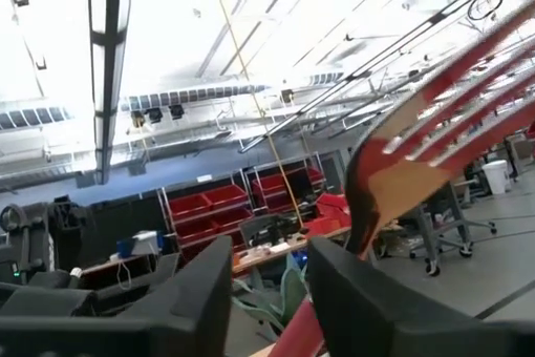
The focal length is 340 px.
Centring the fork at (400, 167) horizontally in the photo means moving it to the left.
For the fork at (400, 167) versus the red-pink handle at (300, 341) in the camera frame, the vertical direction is up.
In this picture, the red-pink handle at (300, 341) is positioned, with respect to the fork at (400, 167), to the left.
